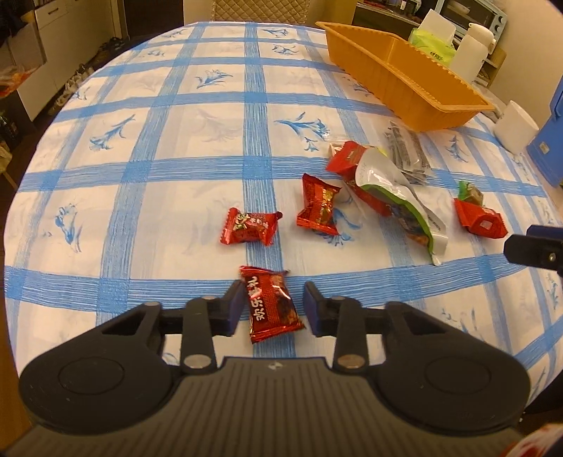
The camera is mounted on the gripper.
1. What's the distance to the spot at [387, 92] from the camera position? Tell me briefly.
Roughly 31.0 centimetres.
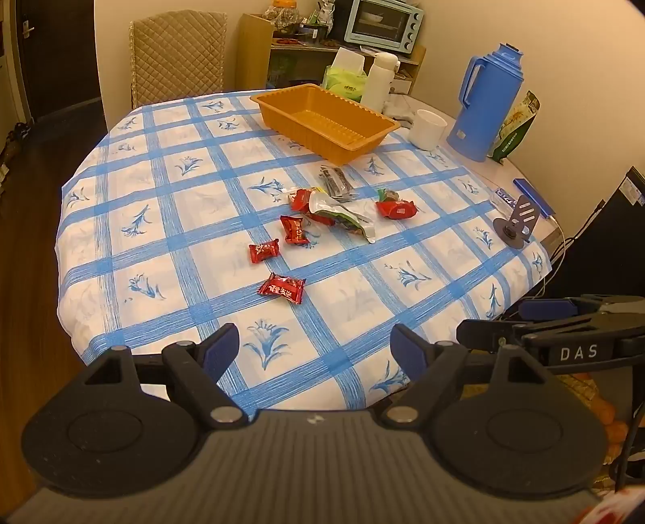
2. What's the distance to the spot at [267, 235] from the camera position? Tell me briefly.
Roughly 43.1 centimetres.
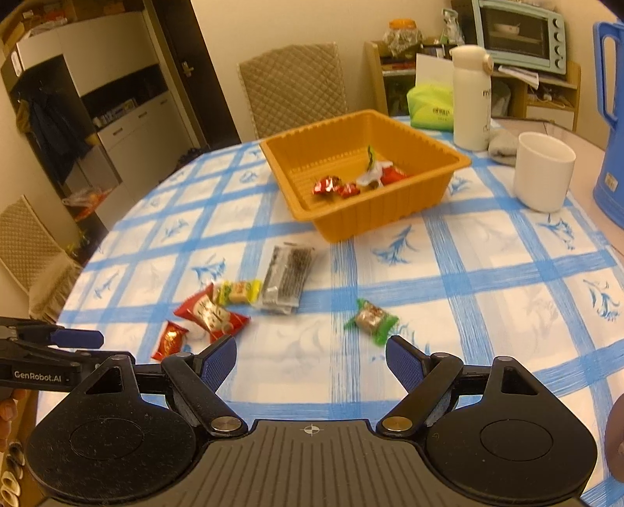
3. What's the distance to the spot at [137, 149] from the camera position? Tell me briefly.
Roughly 214.6 centimetres.
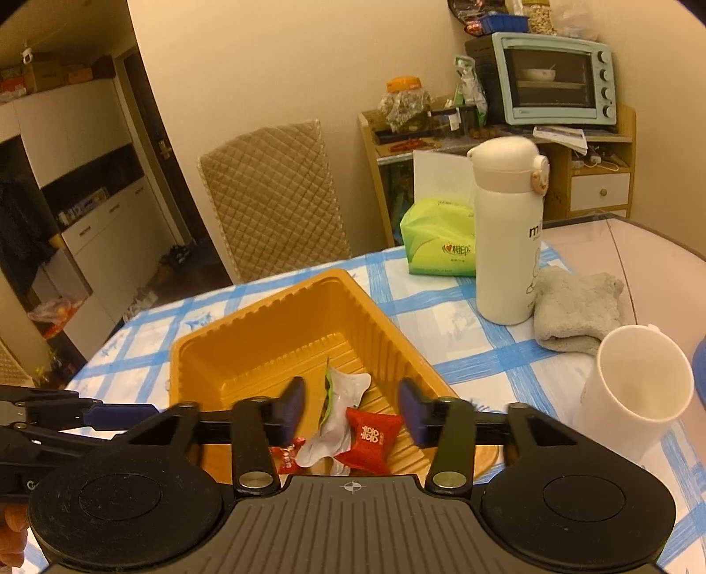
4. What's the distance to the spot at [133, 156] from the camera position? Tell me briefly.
Roughly 237.8 centimetres.
